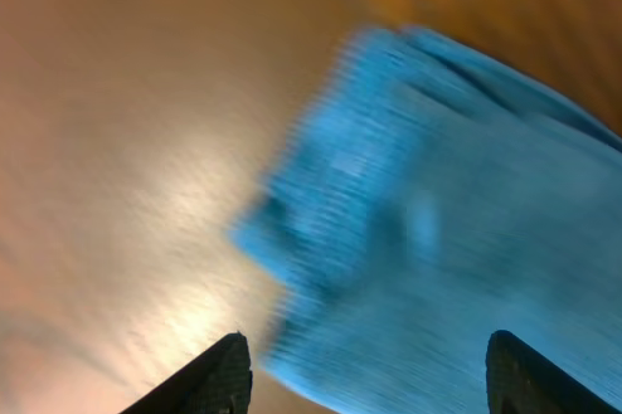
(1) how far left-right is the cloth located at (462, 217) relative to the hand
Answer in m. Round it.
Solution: right by 0.04 metres
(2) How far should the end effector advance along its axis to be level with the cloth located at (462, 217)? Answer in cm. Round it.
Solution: 7 centimetres
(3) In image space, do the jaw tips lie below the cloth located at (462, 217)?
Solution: yes
